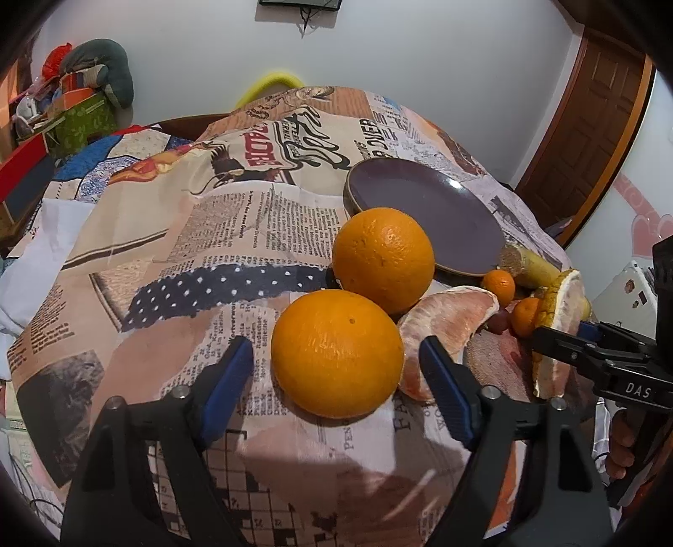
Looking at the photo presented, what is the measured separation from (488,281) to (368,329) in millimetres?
138

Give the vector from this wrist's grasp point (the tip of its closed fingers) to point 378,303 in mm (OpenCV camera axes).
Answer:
(23, -16, 15)

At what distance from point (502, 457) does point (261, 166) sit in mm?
288

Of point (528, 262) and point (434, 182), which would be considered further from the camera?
point (434, 182)

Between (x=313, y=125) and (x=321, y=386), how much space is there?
0.438 m

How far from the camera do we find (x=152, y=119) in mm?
1013

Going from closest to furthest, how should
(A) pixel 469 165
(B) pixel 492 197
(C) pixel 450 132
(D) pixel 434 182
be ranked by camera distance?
(D) pixel 434 182 → (B) pixel 492 197 → (A) pixel 469 165 → (C) pixel 450 132

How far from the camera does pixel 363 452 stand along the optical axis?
0.103 metres

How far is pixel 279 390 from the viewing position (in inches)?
4.68

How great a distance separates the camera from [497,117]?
1430mm

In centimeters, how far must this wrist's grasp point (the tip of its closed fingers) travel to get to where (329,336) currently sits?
3.6

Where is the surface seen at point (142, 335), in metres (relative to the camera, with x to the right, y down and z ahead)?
(-0.123, 0.040, 0.126)

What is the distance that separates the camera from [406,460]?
0.101 m

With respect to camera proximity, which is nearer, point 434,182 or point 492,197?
point 434,182

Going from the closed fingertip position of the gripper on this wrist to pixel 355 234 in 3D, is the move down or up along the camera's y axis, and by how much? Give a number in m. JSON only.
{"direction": "up", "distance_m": 0.055}

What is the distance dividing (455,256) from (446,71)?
5.395ft

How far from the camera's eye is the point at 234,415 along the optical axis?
0.348ft

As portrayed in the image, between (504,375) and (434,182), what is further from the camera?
(434,182)

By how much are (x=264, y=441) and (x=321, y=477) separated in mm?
32

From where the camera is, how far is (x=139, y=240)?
190 mm

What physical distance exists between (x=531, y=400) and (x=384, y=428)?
116 mm

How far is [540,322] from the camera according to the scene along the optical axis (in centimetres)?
14.5

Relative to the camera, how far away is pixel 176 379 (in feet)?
0.365

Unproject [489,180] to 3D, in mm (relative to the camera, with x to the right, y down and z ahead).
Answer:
(317, -189, 448)

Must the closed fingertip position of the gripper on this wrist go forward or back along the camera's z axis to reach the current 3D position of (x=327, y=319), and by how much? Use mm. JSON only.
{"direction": "back", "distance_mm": 30}

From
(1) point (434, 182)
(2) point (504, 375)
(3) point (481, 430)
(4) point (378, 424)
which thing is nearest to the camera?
(3) point (481, 430)

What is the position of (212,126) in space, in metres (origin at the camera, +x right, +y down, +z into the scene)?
(-0.300, -0.348, 0.496)
